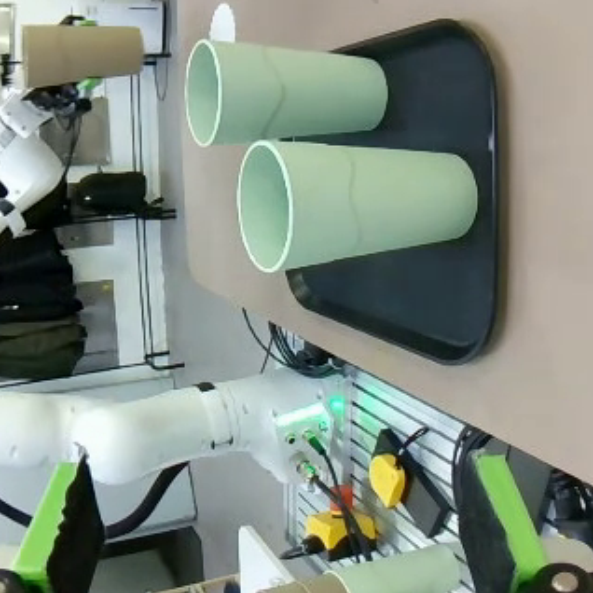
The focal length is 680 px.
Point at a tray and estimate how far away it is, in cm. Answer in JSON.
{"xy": [422, 301], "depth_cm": 55.6}
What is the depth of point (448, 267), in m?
0.52
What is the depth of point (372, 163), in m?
0.44
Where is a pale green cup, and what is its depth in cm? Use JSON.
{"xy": [319, 204], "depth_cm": 41.1}
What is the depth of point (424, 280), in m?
0.55
